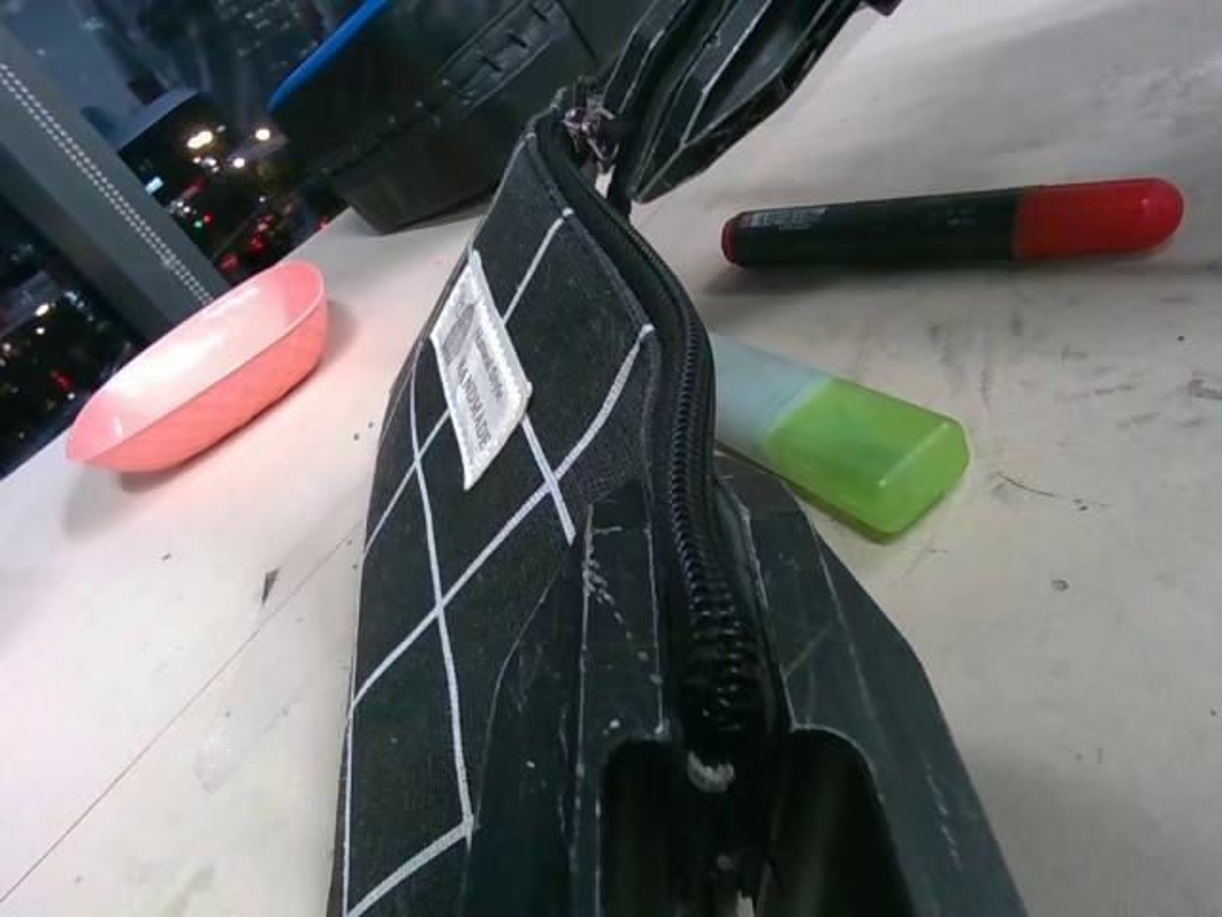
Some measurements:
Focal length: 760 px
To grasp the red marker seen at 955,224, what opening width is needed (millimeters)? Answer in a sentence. Edge to edge, the red marker seen at 955,224 spans 18 millimeters.
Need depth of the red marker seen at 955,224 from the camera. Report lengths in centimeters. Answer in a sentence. The range from the camera to the red marker seen at 955,224 is 19.4 centimeters.
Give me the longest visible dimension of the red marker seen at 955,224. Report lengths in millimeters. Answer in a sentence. The span of the red marker seen at 955,224 along its longest direction is 121 millimeters.
